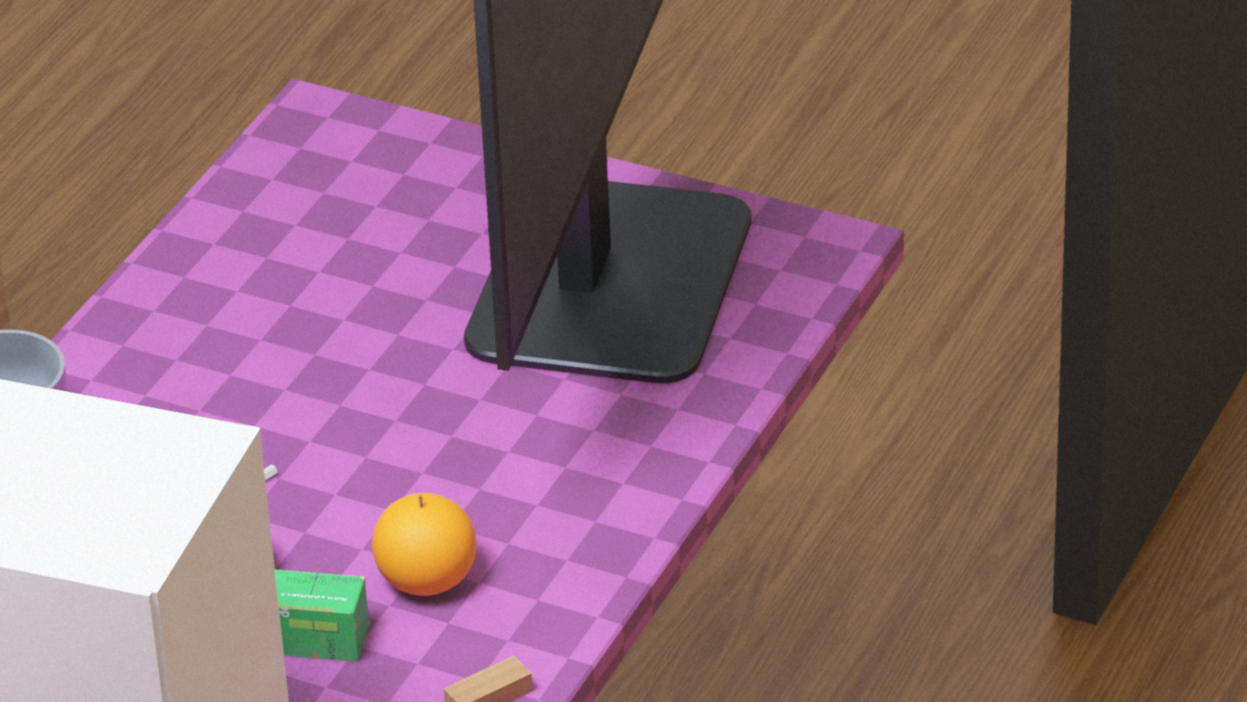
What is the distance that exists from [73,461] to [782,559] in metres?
1.767

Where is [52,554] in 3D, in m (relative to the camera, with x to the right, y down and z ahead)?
(-0.328, 0.117, 2.632)

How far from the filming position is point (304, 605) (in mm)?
2953

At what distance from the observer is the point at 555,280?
10.745 ft

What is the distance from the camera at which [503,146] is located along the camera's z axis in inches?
114.36

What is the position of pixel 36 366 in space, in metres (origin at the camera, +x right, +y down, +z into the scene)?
(-0.403, 0.011, 3.147)

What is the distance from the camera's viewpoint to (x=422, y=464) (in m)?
3.131

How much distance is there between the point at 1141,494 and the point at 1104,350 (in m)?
0.278

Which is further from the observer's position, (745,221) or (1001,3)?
(1001,3)

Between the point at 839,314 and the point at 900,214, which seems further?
the point at 900,214

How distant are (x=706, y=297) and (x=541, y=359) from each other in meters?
0.134

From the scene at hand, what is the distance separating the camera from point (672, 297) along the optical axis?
10.678 feet

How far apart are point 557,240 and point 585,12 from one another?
0.155 metres

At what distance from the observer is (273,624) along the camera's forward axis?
280.0 cm

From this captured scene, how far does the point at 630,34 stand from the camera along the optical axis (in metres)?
3.234

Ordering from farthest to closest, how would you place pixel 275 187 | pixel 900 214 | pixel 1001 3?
pixel 1001 3
pixel 900 214
pixel 275 187

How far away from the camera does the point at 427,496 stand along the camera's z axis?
3.006 metres

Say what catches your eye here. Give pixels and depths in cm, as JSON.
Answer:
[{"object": "monitor", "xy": [560, 196], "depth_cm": 308.0}]
